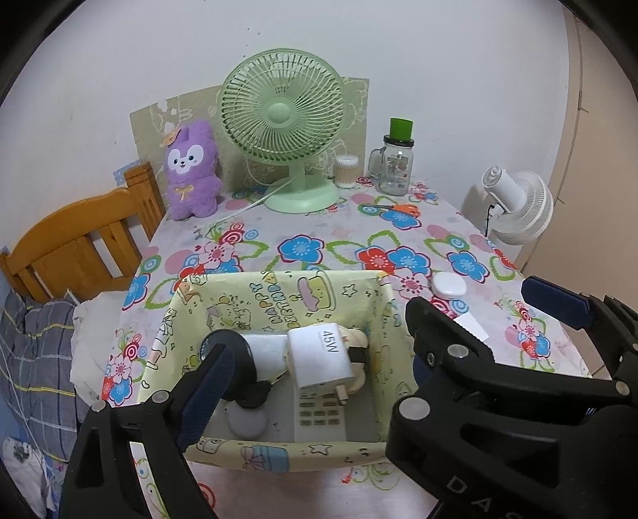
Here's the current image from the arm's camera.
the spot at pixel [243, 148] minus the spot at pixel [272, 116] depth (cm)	6
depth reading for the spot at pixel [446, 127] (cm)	58
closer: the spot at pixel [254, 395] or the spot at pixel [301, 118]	spot at pixel [254, 395]
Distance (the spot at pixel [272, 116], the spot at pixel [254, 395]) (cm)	37
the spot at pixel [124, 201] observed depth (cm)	46
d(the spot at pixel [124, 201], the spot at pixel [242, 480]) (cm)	65
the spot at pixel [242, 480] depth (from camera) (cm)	16
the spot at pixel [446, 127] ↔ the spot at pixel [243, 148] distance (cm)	61
